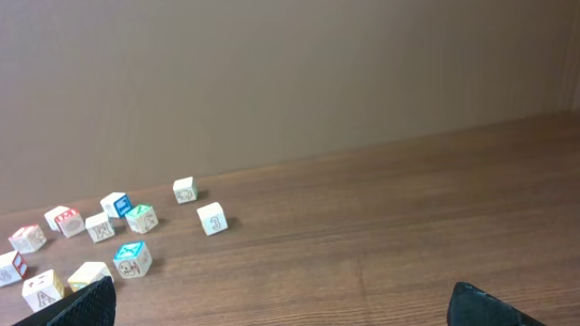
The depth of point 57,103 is 57 centimetres.
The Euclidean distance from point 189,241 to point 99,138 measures 29 centimetres.
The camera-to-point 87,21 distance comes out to 52 centimetres.
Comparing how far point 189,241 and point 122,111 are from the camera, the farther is point 122,111.
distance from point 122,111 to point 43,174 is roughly 20 centimetres
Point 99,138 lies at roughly 60 centimetres from the camera.
